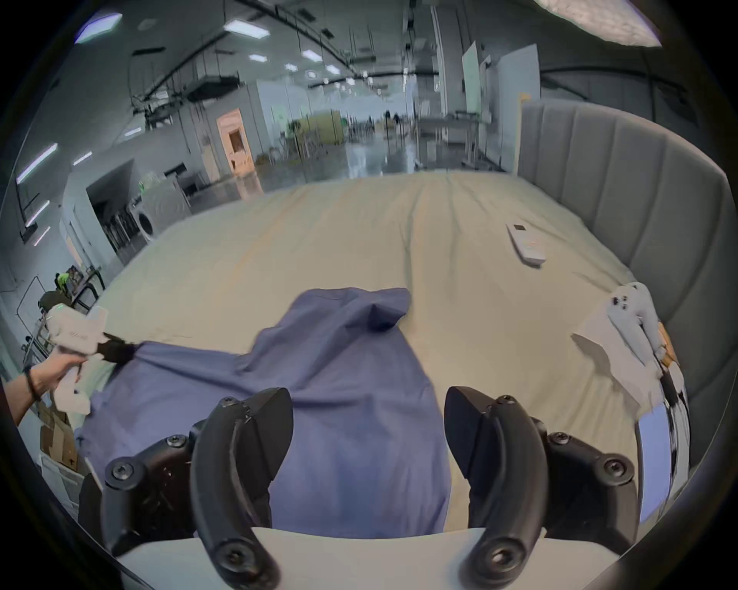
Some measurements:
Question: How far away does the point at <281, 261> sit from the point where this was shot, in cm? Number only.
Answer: 40.6

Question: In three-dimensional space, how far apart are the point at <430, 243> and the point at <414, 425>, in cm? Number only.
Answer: 31.1

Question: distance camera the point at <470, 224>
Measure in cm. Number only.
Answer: 42.5

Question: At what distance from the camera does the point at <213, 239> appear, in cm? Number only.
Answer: 57.2

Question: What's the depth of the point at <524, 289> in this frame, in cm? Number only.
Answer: 27.8

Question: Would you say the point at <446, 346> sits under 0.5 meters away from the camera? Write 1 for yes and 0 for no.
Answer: 1

